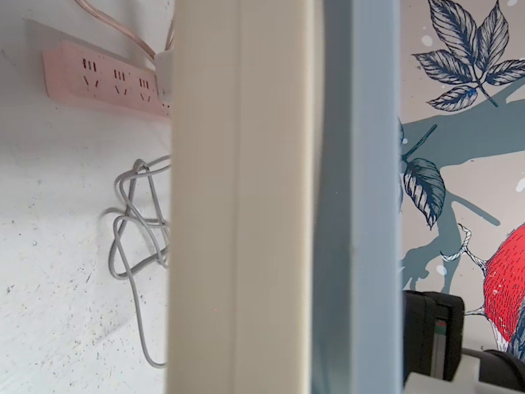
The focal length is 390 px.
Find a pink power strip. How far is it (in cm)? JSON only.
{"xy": [91, 80], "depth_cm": 35.1}
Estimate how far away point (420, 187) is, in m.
0.762
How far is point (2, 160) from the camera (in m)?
0.295
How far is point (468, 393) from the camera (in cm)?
12.1
